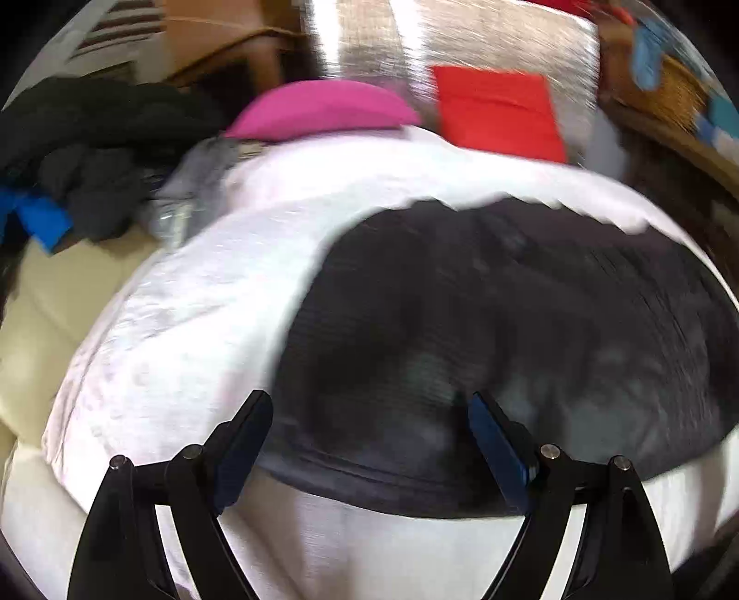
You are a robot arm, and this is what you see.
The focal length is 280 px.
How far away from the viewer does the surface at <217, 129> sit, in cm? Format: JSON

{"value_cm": 51.0}

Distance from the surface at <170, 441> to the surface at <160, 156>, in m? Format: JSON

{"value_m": 0.600}

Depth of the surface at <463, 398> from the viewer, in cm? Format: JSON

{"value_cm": 11.3}

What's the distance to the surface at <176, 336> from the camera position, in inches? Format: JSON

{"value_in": 9.6}

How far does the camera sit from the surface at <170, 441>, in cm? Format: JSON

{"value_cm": 16.2}

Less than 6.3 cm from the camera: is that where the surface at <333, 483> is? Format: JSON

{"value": false}

